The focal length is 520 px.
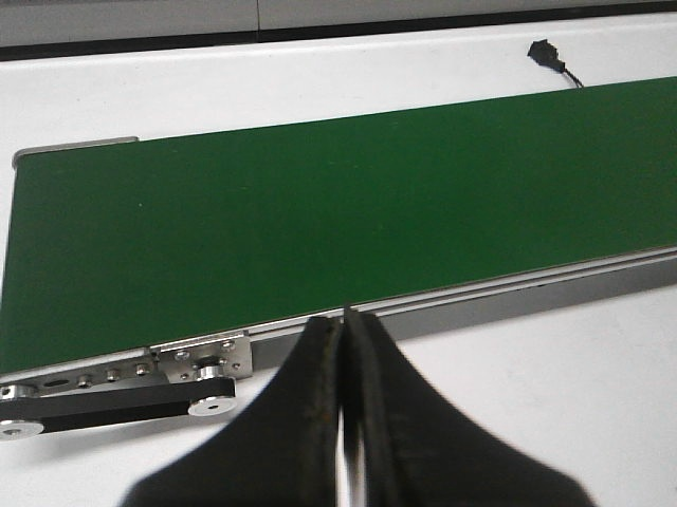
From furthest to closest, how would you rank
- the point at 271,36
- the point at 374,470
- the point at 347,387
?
the point at 271,36, the point at 347,387, the point at 374,470

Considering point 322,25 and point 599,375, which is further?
point 322,25

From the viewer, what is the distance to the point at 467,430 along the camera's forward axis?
0.07 meters

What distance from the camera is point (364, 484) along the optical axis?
0.08 metres

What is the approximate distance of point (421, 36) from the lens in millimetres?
563

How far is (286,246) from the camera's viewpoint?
32.0 cm

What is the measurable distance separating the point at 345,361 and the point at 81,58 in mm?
497

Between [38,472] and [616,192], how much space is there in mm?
406

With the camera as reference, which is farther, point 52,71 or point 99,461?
point 52,71

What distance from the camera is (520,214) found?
0.35m

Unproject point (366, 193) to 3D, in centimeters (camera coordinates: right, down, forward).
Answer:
(1.8, -2.4, 34.8)

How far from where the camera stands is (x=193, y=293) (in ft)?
0.98

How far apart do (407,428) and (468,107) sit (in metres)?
0.36

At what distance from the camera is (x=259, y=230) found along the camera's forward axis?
0.33 meters

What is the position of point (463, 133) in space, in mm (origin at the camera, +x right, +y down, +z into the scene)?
(92, -72, 385)

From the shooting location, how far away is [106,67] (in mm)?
495

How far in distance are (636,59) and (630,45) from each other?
2.4 centimetres

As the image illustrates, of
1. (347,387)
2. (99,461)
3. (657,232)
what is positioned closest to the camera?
(347,387)

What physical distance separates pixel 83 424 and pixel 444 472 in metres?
0.27

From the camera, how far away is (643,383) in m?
0.36

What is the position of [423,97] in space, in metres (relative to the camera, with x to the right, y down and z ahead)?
(0.083, -0.130, 0.510)

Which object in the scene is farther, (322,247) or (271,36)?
(271,36)

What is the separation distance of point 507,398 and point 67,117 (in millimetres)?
421
